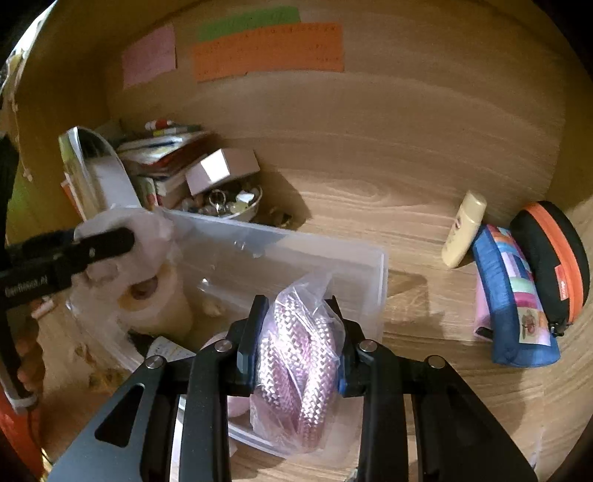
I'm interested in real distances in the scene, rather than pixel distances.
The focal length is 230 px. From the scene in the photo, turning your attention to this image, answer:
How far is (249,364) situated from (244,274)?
19.0 centimetres

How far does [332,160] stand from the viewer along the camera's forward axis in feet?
0.884

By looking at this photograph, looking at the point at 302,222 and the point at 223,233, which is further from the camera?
the point at 302,222

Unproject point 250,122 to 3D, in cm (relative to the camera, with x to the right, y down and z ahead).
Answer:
(-5.5, -16.3, 26.6)

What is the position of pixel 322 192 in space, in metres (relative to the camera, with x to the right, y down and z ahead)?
(0.040, -0.073, 0.303)

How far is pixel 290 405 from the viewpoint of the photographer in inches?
2.82

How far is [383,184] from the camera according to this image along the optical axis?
0.266 m

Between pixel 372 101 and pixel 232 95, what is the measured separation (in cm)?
17.6

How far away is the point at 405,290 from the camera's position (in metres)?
0.232

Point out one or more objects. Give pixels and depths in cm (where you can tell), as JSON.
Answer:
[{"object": "black-orange case", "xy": [552, 256]}, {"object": "blue pouch", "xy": [515, 297]}, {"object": "cream tube", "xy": [463, 230], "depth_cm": 21.1}]

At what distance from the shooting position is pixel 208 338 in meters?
0.196

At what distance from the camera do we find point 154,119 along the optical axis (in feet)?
0.963

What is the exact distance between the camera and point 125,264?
13.3 centimetres

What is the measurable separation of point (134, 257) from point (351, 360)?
15.4 cm

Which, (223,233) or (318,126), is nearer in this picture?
(223,233)

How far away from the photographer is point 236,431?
8.4 cm

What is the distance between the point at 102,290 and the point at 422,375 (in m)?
0.202

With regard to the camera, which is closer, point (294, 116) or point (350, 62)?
point (350, 62)
